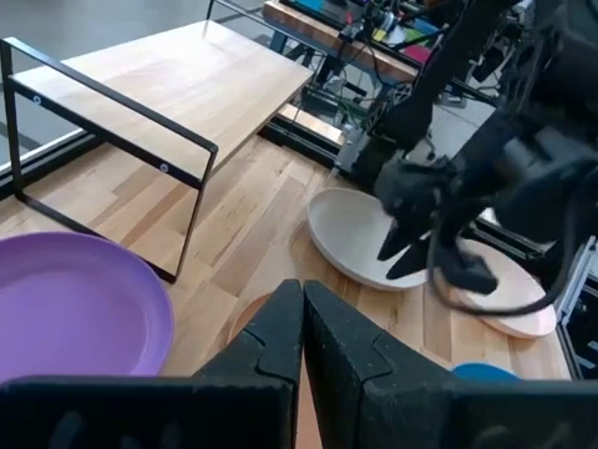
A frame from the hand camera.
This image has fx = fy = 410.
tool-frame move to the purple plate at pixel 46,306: left: 21.2 centimetres, down: 13.5 centimetres, forward: 21.9 centimetres
